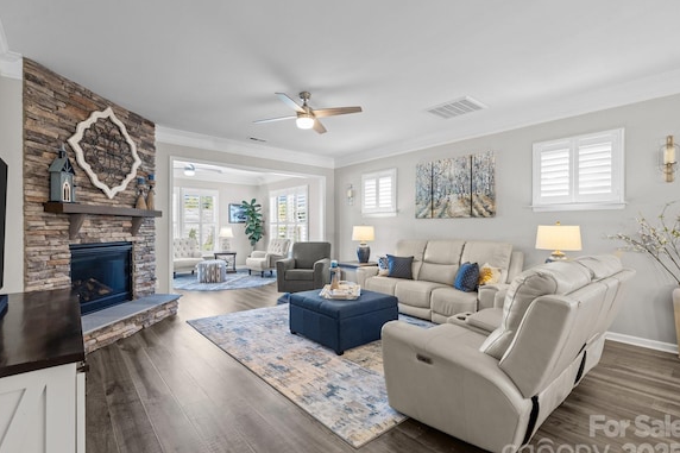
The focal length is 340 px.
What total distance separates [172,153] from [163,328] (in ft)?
8.80

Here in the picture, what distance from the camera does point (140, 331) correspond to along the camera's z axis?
3.94 metres

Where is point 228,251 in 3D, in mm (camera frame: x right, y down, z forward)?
(-3214, 725, 9662)

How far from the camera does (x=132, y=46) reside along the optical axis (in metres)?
2.80

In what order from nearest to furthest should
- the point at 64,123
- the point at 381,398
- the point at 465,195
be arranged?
1. the point at 381,398
2. the point at 64,123
3. the point at 465,195

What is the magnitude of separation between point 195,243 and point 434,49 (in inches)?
300

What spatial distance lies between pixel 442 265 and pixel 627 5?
10.8 ft

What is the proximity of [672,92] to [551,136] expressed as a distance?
107 centimetres

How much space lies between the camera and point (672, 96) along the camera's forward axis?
3.44 metres

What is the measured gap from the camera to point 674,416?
226 cm

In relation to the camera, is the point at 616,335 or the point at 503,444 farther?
the point at 616,335

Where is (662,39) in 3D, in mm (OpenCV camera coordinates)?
(2594, -1500, 2808)

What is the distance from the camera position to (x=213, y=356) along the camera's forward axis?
10.6ft

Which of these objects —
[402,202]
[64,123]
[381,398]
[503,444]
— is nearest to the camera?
[503,444]

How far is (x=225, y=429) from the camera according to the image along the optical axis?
2054 mm

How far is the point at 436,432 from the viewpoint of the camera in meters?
2.06

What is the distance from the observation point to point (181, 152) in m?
5.31

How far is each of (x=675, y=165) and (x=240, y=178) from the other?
29.8 feet

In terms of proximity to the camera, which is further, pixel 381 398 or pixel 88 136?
pixel 88 136

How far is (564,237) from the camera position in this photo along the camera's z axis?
3.63 metres

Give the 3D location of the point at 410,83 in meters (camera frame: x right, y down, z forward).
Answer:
(0.73, -1.48, 3.56)

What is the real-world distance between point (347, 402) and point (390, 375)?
435 mm

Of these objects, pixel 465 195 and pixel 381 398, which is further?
pixel 465 195
